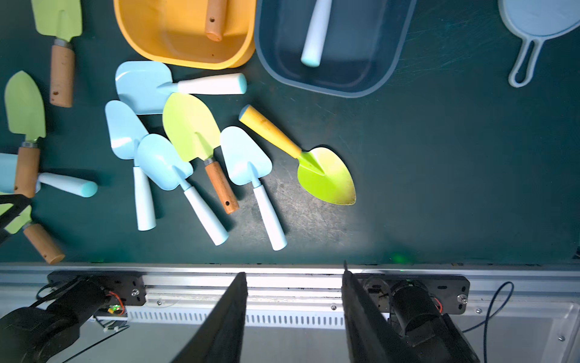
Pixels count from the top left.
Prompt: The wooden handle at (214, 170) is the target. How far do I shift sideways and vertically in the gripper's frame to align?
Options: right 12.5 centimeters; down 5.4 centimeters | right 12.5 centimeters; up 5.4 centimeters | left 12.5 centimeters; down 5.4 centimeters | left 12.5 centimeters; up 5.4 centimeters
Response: left 12.5 centimeters; down 5.4 centimeters

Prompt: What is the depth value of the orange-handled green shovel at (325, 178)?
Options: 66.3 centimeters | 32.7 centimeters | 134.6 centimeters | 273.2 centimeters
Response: 32.7 centimeters

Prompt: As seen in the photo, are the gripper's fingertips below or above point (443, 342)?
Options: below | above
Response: above

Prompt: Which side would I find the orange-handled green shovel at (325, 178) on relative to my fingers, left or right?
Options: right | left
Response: right

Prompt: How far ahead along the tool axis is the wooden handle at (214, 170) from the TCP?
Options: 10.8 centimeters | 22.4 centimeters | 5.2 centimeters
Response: 22.4 centimeters

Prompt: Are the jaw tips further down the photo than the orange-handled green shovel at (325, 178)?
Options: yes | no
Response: yes

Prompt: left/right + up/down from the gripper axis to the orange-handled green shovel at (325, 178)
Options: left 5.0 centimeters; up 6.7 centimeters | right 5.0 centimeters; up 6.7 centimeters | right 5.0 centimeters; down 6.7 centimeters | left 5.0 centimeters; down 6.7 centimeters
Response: right 5.0 centimeters; down 6.7 centimeters

